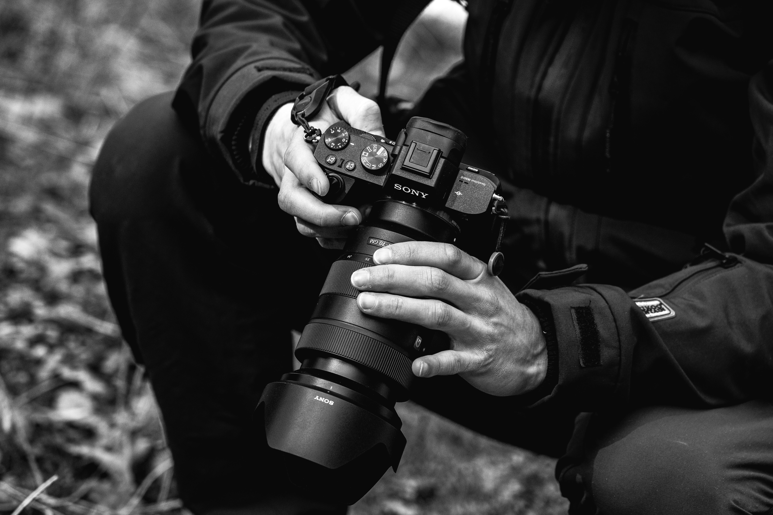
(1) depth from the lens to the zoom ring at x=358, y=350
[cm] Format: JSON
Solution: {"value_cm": 71.8}
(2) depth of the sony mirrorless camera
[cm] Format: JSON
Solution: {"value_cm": 71.9}
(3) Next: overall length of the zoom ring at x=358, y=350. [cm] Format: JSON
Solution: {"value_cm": 7.7}
